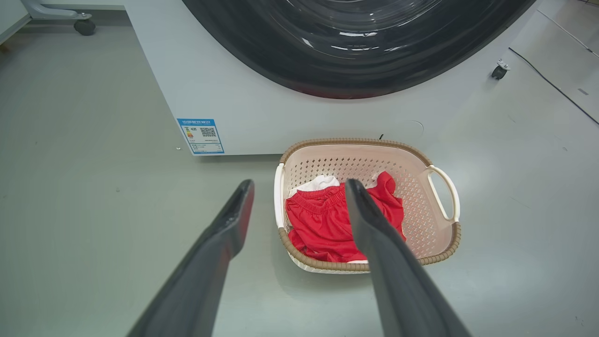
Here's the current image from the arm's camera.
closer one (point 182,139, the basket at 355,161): the basket at 355,161
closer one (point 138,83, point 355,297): point 355,297
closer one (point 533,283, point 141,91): point 533,283
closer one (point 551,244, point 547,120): point 551,244
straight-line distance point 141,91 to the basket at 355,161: 670 mm
